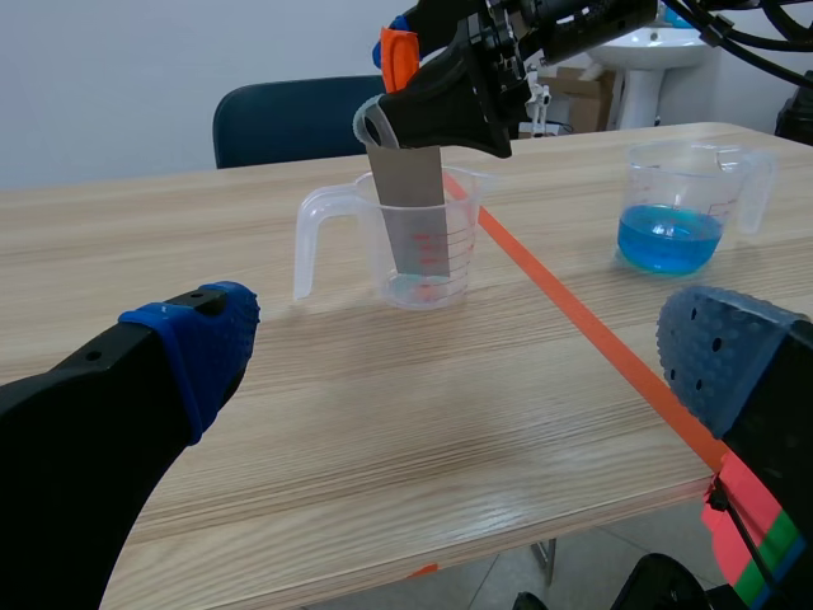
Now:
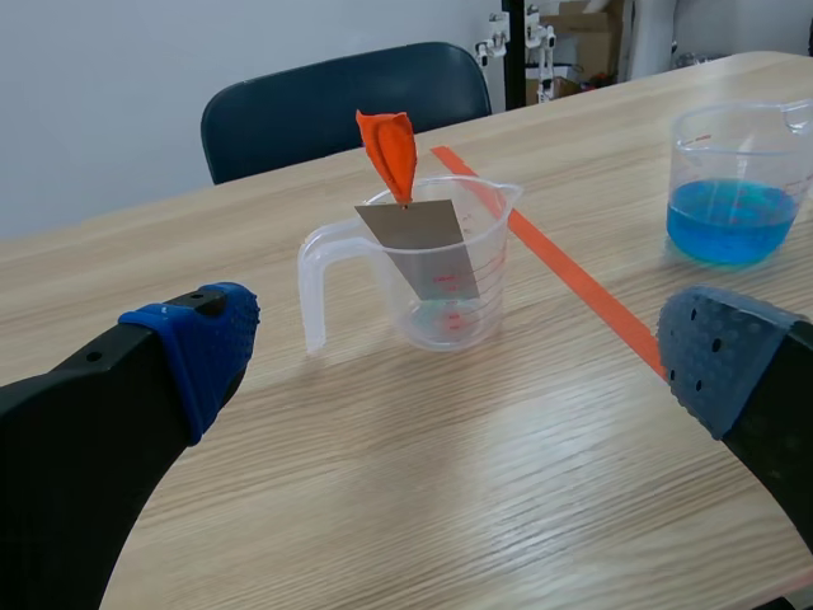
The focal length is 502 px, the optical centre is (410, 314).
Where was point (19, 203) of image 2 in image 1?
[20, 170]
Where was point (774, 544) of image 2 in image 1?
[665, 462]
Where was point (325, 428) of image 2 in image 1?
[302, 358]
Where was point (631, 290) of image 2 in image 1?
[581, 283]
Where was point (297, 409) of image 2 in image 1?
[279, 342]
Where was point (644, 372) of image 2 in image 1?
[581, 342]
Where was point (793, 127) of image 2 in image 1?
[722, 166]
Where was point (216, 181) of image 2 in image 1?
[220, 165]
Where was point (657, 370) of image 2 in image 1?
[593, 342]
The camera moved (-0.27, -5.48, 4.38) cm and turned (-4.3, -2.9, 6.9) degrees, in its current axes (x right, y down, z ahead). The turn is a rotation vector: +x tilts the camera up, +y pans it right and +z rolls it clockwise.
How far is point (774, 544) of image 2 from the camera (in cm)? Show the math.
Match in image 1: (665, 462)
Lens distortion: small
With the camera's turn undone = (665, 462) rotated by (4.3, 2.9, -6.9) degrees = (707, 392)
Disparity in y = 392 − 544 = -152 px
Pixels from centre = 392 − 314 = 78 px
Depth = (focal length × move down − pixels from centre × move ahead) ÷ disparity = (502 × (-5.48) − 78 × 4.38) ÷ (-152) = (-2750.96 − 341.64) ÷ (-152) = -3092.6 ÷ (-152) = 20.3 cm
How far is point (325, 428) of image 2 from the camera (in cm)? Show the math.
Match in image 1: (302, 358)
Lens distortion: small
With the camera's turn undone = (302, 358) rotated by (4.3, 2.9, -6.9) degrees = (332, 331)
Disparity in y = 331 − 428 = -97 px
Pixels from centre = 331 − 314 = 17 px
Depth = (focal length × move down − pixels from centre × move ahead) ÷ disparity = (502 × (-5.48) − 17 × 4.38) ÷ (-97) = (-2750.96 − 74.46) ÷ (-97) = -2825.42 ÷ (-97) = 29.1 cm
